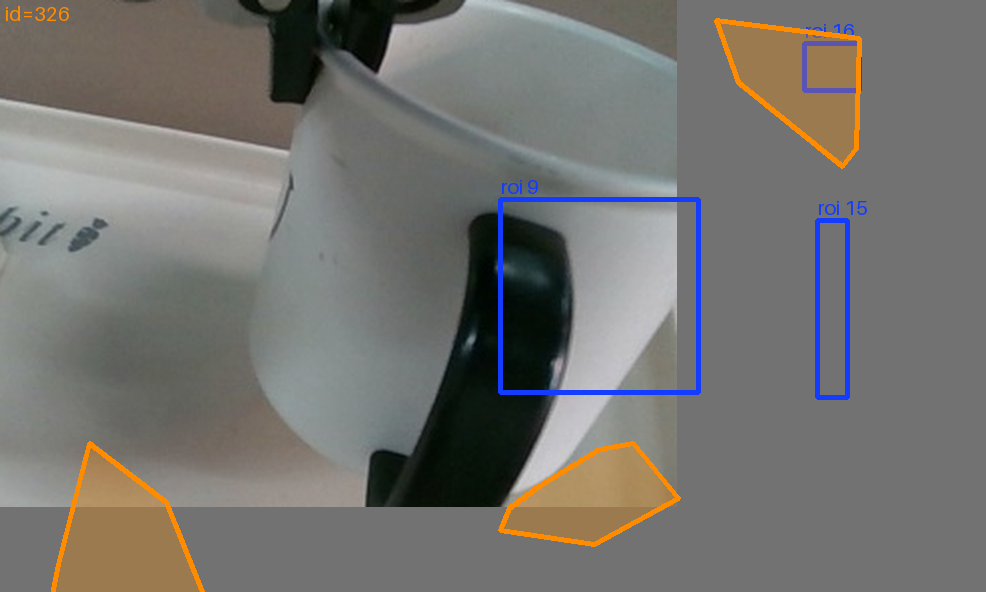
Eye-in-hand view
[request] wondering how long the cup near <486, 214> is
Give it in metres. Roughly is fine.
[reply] 0.11
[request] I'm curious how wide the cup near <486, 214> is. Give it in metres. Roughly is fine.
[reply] 0.08
